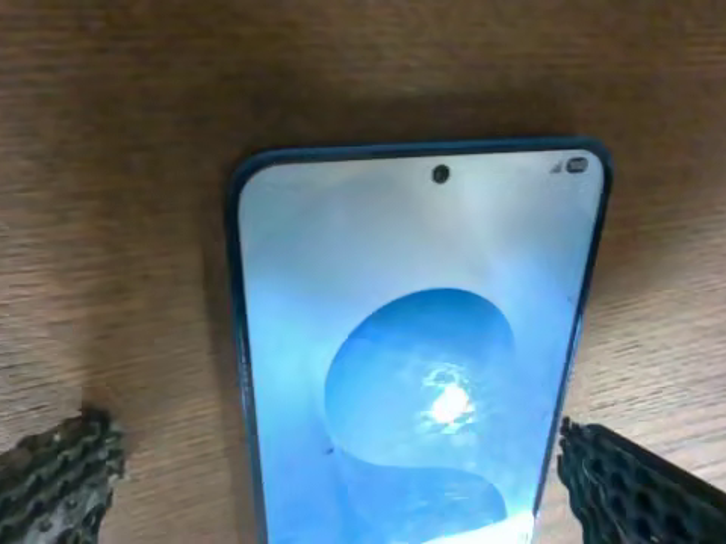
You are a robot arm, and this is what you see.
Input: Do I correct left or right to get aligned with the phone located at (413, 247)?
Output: right
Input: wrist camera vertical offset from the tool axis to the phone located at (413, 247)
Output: up by 0.037 metres
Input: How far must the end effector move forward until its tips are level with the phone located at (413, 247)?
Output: 0.013 metres
